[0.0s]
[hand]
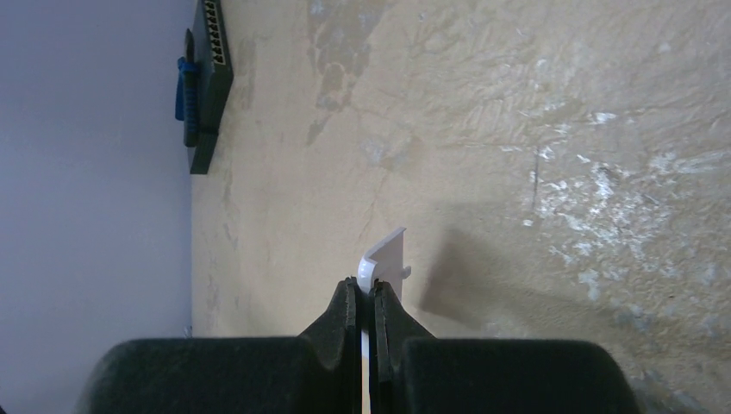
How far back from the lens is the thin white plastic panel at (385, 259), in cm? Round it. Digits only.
15
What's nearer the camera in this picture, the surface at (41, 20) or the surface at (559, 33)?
surface at (559, 33)
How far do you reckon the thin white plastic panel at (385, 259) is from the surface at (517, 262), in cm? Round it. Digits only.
5
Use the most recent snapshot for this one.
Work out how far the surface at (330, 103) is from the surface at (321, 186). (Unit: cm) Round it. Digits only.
6
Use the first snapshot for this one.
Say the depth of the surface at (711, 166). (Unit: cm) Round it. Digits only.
9
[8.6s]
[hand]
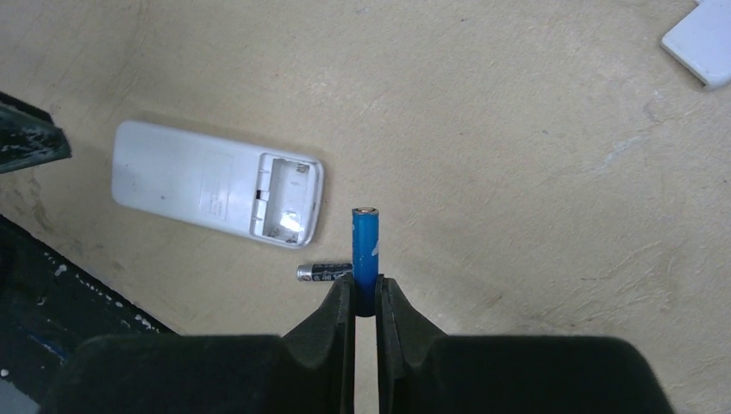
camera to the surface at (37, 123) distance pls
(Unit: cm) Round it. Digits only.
15
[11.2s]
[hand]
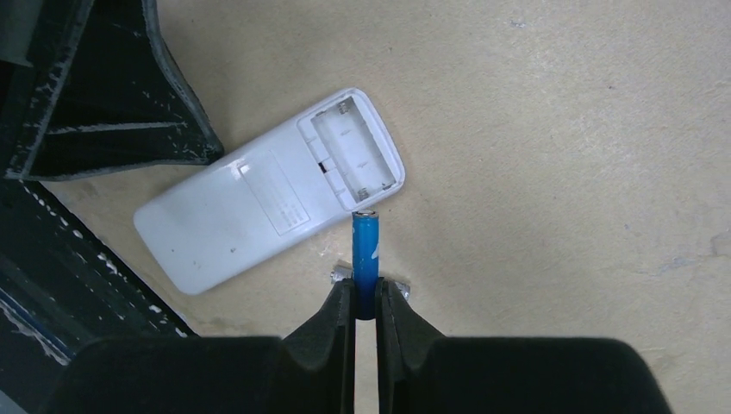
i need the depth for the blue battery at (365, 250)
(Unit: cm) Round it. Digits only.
14
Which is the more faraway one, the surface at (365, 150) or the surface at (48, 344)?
surface at (48, 344)
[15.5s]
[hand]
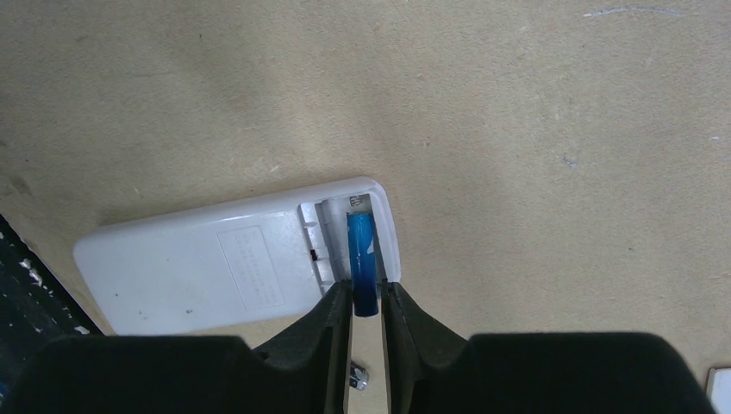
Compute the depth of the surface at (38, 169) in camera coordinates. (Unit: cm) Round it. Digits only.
16
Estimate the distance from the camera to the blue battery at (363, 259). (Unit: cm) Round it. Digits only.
14
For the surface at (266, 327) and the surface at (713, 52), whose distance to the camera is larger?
surface at (266, 327)
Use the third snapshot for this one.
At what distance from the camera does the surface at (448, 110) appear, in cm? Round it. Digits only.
18
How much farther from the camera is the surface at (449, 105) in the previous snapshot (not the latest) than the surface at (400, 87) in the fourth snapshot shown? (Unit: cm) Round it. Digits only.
4
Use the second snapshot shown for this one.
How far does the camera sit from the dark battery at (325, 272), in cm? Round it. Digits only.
22
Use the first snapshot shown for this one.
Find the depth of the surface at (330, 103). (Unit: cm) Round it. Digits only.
25
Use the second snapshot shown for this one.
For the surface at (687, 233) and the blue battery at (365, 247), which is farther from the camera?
surface at (687, 233)
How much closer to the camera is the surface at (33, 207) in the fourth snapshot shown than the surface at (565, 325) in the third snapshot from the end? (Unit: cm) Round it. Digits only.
4
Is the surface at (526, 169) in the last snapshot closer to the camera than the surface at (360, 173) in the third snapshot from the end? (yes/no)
Yes
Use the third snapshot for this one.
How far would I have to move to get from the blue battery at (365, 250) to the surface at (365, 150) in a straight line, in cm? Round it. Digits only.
6
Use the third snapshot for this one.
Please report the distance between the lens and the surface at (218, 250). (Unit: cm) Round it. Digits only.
19
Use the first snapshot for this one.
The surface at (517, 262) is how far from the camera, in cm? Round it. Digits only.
14
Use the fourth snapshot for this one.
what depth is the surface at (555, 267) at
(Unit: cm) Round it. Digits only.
17
